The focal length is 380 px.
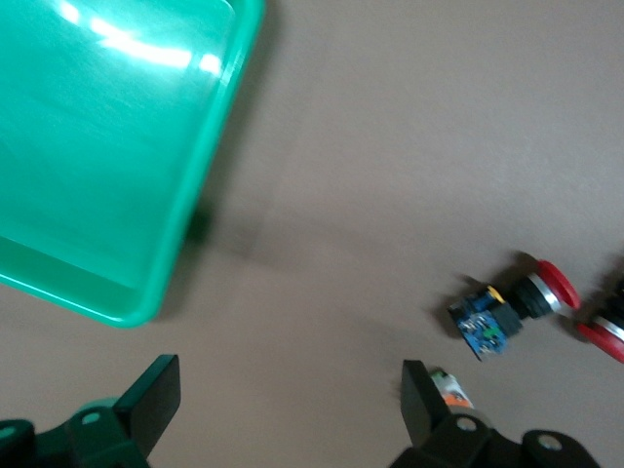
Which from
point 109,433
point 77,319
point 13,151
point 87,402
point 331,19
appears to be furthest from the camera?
point 87,402

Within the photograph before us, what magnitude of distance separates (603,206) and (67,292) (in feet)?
1.255

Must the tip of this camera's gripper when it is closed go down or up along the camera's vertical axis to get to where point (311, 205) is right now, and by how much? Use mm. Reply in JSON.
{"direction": "up", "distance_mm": 85}

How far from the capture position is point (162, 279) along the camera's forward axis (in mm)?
255

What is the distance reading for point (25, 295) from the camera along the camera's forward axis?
292 millimetres

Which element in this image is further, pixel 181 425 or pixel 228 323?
pixel 181 425

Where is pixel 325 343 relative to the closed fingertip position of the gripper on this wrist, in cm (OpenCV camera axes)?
(1.8, 2.1, 13.3)

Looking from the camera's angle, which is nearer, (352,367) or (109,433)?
(109,433)

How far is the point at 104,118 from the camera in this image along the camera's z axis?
0.831ft

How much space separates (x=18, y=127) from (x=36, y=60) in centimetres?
4.7

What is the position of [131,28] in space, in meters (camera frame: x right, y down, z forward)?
(-0.117, -0.133, 0.238)

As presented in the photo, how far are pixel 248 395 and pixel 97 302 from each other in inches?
5.43

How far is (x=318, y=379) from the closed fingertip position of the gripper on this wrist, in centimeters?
15.2

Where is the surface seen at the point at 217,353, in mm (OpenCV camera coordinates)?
(-78, 92, 301)

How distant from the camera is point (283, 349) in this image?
0.981ft

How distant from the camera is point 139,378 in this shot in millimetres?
128

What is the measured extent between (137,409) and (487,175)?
0.245m

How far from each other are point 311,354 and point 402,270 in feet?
0.321

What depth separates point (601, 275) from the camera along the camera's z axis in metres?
0.277

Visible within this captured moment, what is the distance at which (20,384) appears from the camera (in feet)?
1.028

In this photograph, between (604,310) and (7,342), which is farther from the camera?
(7,342)

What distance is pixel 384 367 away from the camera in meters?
0.301

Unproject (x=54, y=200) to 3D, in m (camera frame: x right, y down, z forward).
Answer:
(-0.188, -0.027, 0.270)

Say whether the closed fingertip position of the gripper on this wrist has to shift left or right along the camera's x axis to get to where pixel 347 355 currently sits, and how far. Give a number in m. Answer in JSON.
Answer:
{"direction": "right", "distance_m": 0.036}

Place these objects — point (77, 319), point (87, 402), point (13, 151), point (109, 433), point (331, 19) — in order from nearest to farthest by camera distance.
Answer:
1. point (109, 433)
2. point (331, 19)
3. point (13, 151)
4. point (77, 319)
5. point (87, 402)

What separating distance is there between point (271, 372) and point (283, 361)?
0.015 meters

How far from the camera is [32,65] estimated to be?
246 millimetres
